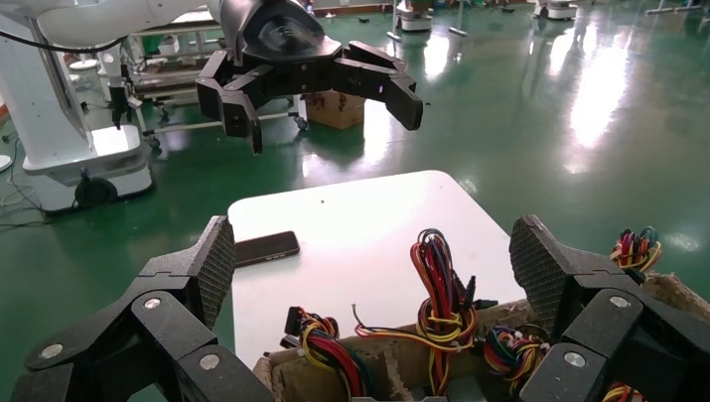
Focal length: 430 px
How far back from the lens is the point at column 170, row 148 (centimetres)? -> 296.9 centimetres.
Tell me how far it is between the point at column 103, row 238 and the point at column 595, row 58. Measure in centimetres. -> 503.0 centimetres.
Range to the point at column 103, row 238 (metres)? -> 2.104 metres.
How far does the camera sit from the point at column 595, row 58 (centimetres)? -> 479.3 centimetres.
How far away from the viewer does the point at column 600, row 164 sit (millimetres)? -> 2787 millimetres.
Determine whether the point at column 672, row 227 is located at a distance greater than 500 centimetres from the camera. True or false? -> False.
